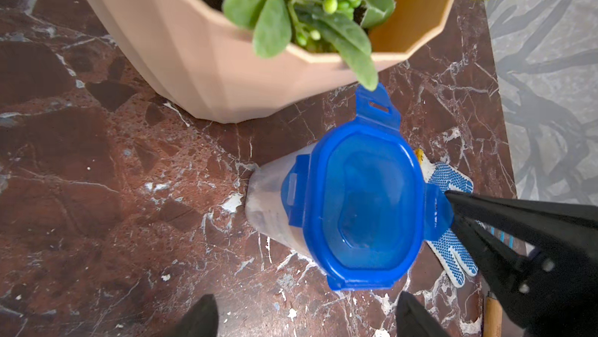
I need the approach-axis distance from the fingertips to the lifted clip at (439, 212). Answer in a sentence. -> Projected onto the approach axis, the distance from the fingertips to the lifted clip at (439, 212) comes to 7.0 cm.
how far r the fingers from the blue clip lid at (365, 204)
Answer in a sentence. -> The blue clip lid at (365, 204) sits 6.2 cm from the gripper's fingertips.
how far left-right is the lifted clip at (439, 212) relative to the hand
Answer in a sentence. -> The side-to-side move that centers the gripper on the lifted clip at (439, 212) is 8.7 cm to the right.
